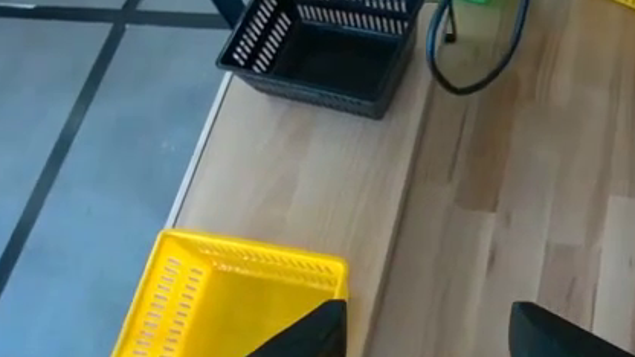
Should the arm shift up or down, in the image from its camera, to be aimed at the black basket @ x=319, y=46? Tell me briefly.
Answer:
Up from the camera's view.
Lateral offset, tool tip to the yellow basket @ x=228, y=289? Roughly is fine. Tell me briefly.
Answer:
About 6 inches to the left, I think.
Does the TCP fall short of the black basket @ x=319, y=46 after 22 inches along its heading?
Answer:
No
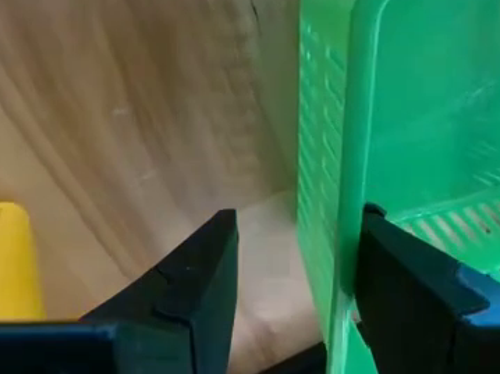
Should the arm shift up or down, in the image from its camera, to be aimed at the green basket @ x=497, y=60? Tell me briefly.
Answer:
Up from the camera's view.
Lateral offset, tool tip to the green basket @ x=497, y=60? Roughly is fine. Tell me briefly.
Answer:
About 3 inches to the right, I think.
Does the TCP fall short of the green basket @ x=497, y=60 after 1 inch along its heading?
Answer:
Yes
